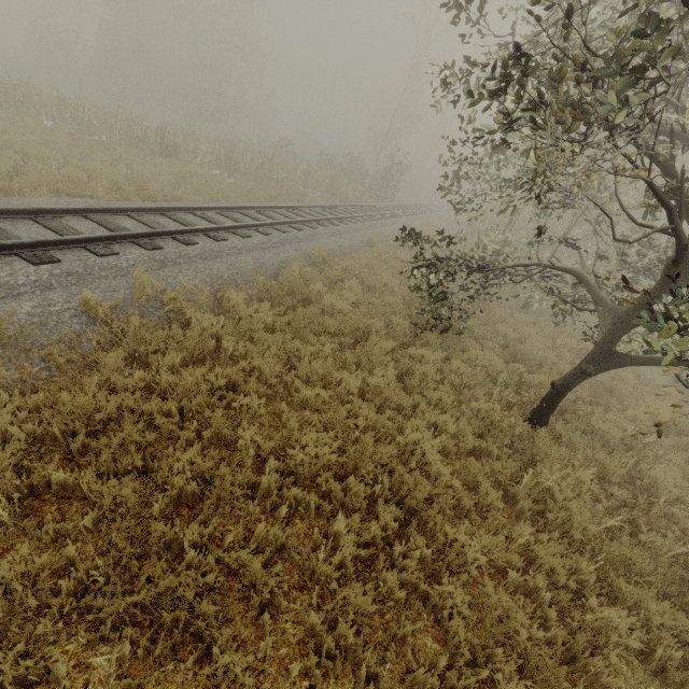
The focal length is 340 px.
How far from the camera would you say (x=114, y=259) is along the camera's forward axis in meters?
6.62

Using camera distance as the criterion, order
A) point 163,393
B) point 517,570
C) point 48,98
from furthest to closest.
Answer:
point 48,98 > point 163,393 > point 517,570

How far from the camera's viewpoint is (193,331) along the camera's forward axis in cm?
569

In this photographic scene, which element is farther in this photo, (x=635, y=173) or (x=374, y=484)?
(x=374, y=484)

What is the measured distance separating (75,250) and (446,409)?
7574 millimetres

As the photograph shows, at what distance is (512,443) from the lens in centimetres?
640

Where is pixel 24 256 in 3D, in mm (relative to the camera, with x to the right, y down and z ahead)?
(-5259, -1441, 5656)

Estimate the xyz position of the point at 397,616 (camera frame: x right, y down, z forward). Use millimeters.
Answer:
(542, 2765, 3504)

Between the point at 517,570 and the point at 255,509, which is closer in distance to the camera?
the point at 255,509

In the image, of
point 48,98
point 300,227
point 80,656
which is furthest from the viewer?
point 48,98

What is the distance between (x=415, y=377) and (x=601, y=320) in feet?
11.7

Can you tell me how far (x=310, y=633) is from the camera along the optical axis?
10.3 ft

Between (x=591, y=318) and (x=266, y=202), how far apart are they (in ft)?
53.8

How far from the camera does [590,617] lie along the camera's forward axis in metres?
3.57

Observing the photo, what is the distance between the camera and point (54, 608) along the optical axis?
2.68m

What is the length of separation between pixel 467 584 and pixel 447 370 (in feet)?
14.5

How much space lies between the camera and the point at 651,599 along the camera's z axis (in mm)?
4109

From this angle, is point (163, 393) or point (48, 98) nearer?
point (163, 393)

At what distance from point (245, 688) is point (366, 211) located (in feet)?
72.6

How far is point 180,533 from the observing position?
3.26 metres

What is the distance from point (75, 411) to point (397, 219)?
73.3 ft

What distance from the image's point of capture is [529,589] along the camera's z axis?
397 cm

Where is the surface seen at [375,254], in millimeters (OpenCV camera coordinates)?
(1263, -3700, 14180)
